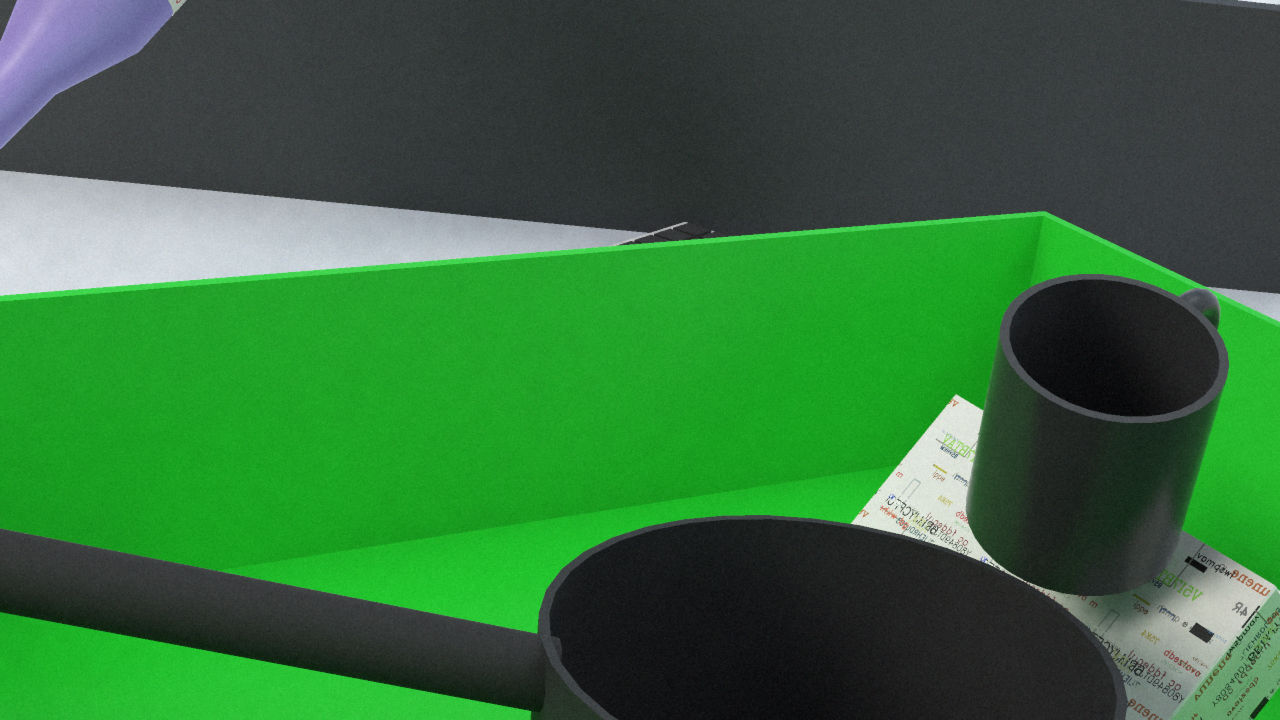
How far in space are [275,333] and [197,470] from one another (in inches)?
2.33

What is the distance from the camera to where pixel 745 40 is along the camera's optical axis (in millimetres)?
1249

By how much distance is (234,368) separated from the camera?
797mm

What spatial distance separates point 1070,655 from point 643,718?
0.142 metres

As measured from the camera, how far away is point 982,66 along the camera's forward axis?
1260 millimetres

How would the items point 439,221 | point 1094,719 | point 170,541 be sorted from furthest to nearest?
point 439,221
point 170,541
point 1094,719

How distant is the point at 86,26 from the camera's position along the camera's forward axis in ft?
3.086

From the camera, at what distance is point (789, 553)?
70.4 centimetres

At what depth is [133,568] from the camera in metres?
0.576

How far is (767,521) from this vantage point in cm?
69.9

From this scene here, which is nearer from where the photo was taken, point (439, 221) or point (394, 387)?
point (394, 387)

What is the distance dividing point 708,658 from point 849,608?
49mm

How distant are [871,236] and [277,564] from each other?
0.292 metres

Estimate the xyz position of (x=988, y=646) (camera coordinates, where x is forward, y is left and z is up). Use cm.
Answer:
(68.7, -11.1, -9.1)

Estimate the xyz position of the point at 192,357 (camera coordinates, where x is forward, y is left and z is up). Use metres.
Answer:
(0.786, 0.163, 0.001)

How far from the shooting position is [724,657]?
71.3 cm

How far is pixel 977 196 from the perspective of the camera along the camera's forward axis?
4.228 feet

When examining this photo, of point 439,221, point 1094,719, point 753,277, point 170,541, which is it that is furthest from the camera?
point 439,221

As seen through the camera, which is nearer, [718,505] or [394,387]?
[394,387]

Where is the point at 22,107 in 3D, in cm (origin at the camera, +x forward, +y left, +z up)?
(94.3, 27.0, 11.0)

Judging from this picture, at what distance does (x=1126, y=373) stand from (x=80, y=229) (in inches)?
25.56

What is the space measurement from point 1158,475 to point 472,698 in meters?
0.233

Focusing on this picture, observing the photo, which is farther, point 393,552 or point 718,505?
point 718,505
